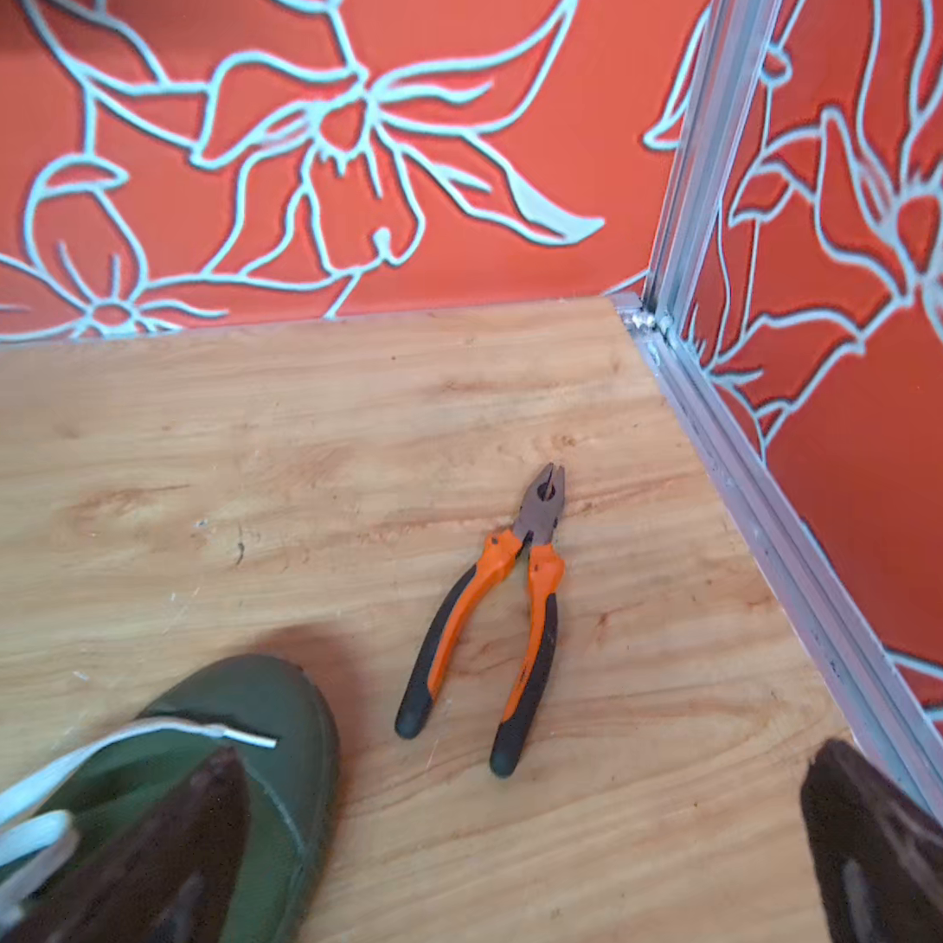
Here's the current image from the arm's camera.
Ignoring sideways offset, the green shoe is ahead of the fingertips along the tool axis by 10.0 centimetres.
Horizontally, the green shoe is offset from the gripper to the left.
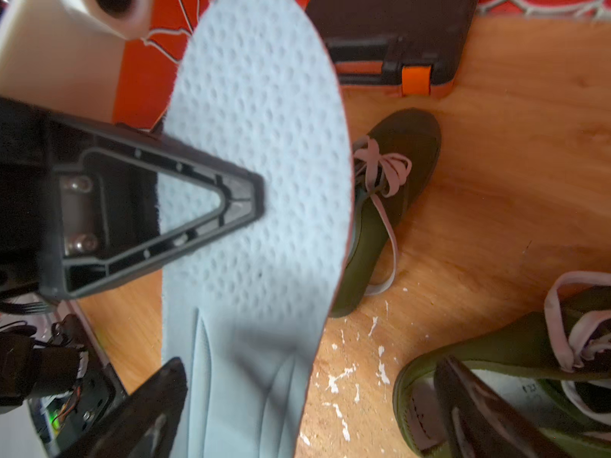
Ignoring sideways offset, the insole at pixel 255,108 is ahead of the fingertips along the tool axis by 4.0 centimetres.
Horizontally, the insole at pixel 255,108 is offset from the gripper to the left.
